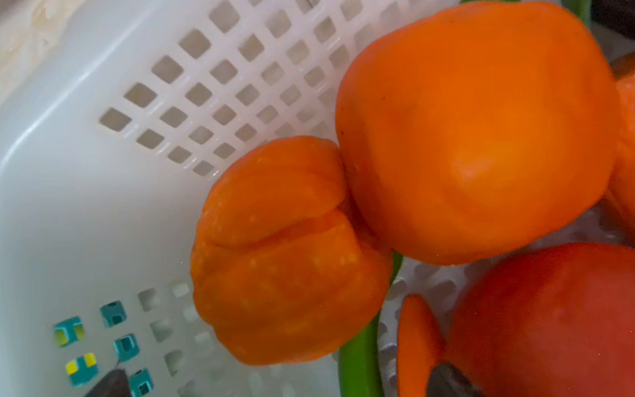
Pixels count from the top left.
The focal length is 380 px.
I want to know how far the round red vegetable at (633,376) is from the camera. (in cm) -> 9.0
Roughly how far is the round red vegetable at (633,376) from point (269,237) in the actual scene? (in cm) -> 8.5
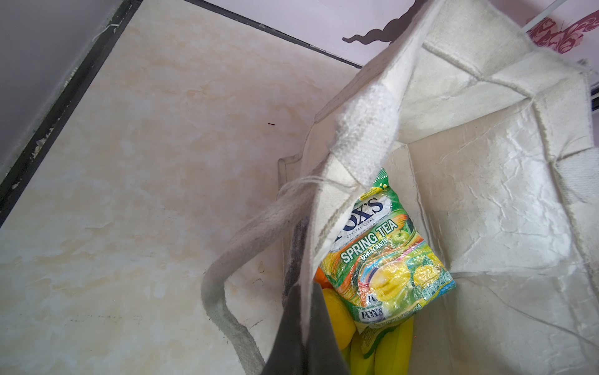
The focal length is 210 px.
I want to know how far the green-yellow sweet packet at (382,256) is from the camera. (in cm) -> 23.4
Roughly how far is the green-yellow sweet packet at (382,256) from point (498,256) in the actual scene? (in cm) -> 12.0
